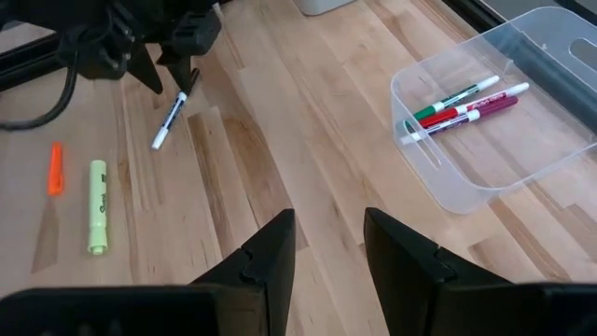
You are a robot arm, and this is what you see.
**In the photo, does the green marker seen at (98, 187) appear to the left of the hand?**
Yes.

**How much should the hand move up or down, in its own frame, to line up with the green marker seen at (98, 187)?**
94 millimeters down.

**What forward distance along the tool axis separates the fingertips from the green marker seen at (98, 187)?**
237 millimeters.

